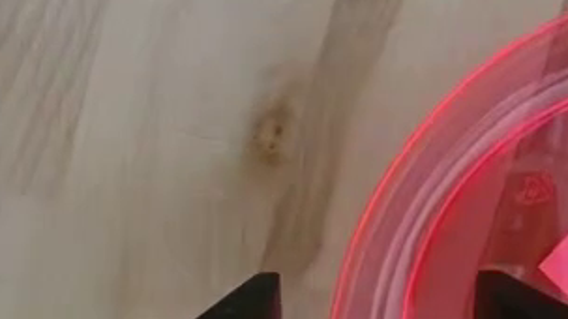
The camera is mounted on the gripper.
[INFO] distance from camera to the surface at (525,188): 14.1 cm
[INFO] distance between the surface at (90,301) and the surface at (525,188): 10.7 cm
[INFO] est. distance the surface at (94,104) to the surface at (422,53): 7.6 cm
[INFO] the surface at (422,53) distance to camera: 14.0 cm
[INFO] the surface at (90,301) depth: 14.5 cm
